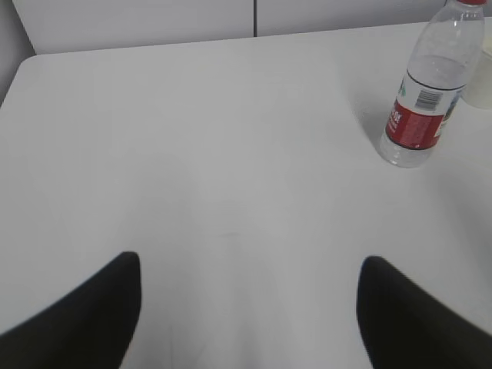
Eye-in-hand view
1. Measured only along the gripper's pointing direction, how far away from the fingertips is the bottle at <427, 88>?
Approx. 29.0 centimetres.
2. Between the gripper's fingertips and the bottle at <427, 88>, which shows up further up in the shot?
The bottle at <427, 88>.
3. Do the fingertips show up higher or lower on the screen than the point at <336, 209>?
Lower.
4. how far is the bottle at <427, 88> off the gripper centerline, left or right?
18.0 centimetres to the right.
